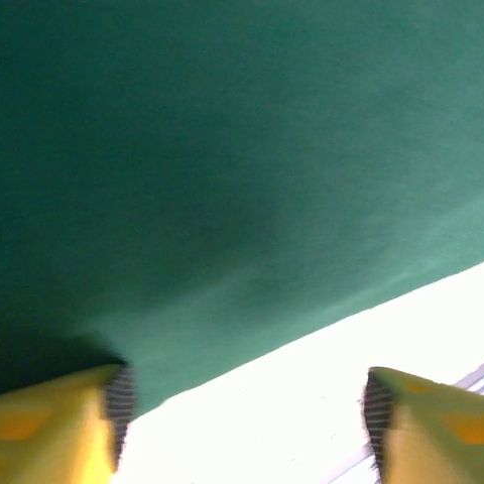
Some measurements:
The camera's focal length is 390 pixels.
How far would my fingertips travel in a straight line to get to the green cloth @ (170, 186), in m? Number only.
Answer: 0.05
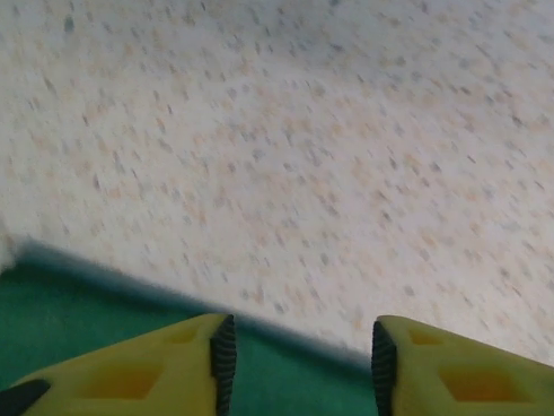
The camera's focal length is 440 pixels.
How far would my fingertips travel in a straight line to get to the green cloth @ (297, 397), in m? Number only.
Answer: 0.10
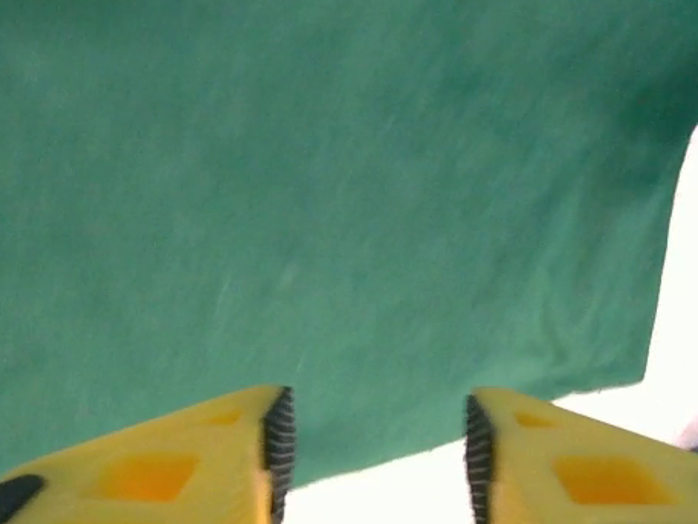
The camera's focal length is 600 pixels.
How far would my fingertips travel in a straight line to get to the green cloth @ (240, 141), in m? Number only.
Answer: 0.12
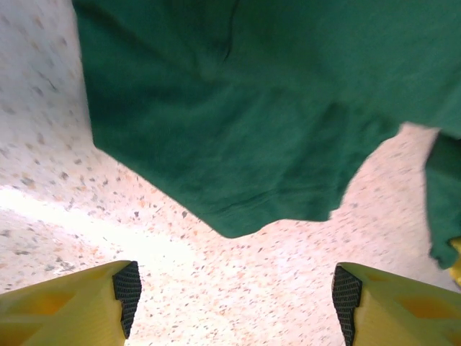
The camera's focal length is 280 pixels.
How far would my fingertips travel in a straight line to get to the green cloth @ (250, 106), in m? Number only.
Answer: 0.10
